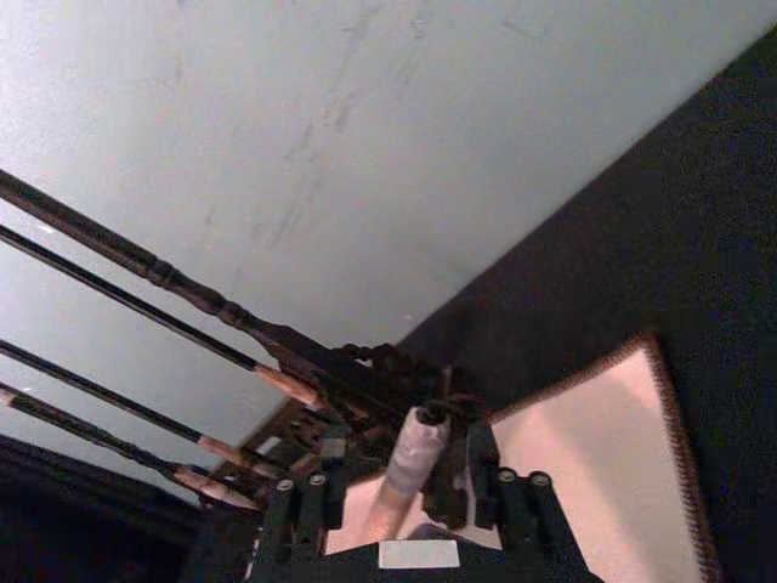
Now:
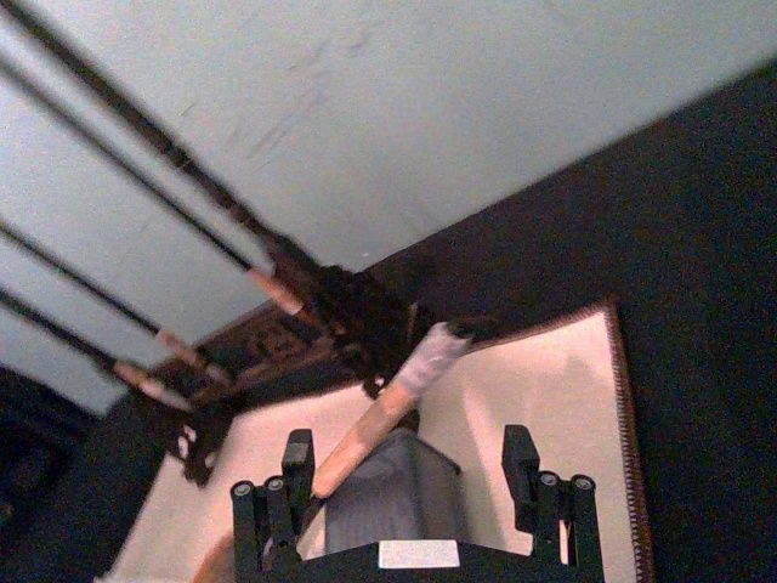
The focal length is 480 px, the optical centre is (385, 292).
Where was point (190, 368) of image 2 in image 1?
[239, 468]
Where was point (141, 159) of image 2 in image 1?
[181, 270]
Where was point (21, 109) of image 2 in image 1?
[79, 249]
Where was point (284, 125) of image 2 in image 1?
[295, 211]
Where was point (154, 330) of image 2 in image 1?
[196, 437]
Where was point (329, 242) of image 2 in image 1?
[368, 312]
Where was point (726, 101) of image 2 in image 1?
[749, 72]
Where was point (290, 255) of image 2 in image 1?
[289, 346]
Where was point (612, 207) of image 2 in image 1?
[640, 221]
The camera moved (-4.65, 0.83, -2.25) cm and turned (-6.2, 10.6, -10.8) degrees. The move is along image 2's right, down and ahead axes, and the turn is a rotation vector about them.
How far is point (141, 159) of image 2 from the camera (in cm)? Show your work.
Same point in image 1: (181, 270)
Lens distortion: small
Corrected for the turn = (181, 270) rotated by (6.2, -10.6, 10.8) degrees = (76, 161)
Parallax in x = 76 - 141 = -65 px
Pixels from centre = 76 - 385 = -309 px
Depth = (focal length * move right - pixels from centre * move ahead) / parallax = (480 * (-4.65) - (-309) * (-2.25)) / (-65) = (-2232 - 695.25) / (-65) = -2927.25 / (-65) = 45.0 cm
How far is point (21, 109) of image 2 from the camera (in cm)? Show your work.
Same point in image 1: (79, 249)
Lens distortion: small
Corrected for the turn = (79, 249) rotated by (6.2, -10.6, 10.8) degrees = (-52, 108)
Parallax in x = -52 - 21 = -73 px
Pixels from centre = -52 - 385 = -437 px
Depth = (focal length * move right - pixels from centre * move ahead) / parallax = (480 * (-4.65) - (-437) * (-2.25)) / (-73) = (-2232 - 983.25) / (-73) = -3215.25 / (-73) = 44.0 cm
